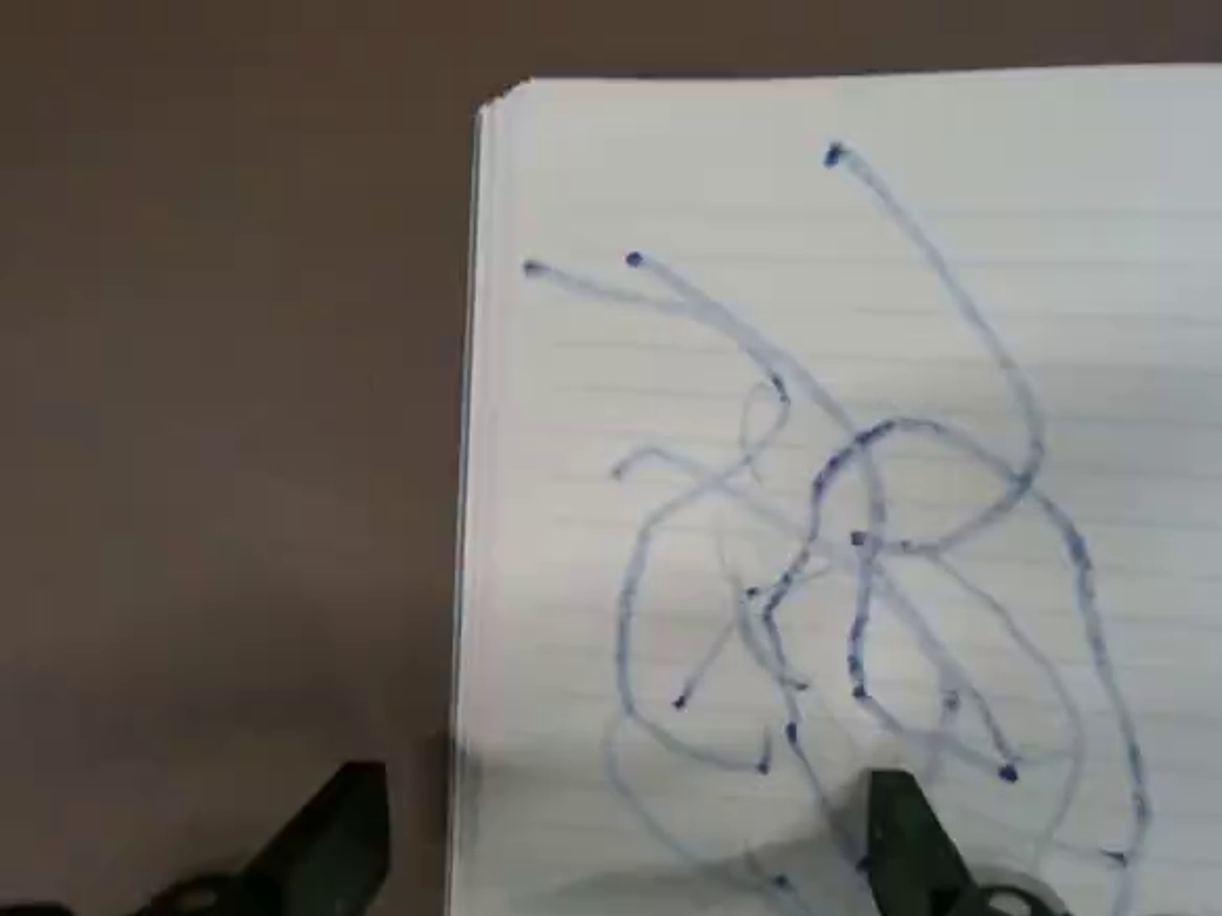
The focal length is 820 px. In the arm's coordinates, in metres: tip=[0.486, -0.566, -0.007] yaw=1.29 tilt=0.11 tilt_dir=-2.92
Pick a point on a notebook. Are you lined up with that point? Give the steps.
Notebook: pixel (896, 399)
Where the gripper would land: (631, 778)
Gap right in the image ≈ 0.047 m
Gap up in the image ≈ 0.071 m
Image right, in the arm's axes = (cos(yaw), sin(yaw)) = (cos(1.29), sin(1.29)) = (0.277, 0.961)
Image up, in the arm's axes = (-sin(yaw), cos(yaw)) = (-0.961, 0.277)
Move = gap right · image right + gap up · image up = 0.047 · (0.277, 0.961) + 0.071 · (-0.961, 0.277) = (-0.055, 0.065) m
New position = tip + move = (0.486, -0.566) + (-0.055, 0.065) = (0.431, -0.501) m
Distance to move = √((-0.055)² + 0.065²) = 0.085 m
Lined up (within 0.02 m)? 0.085 ≥ 0.02, so no
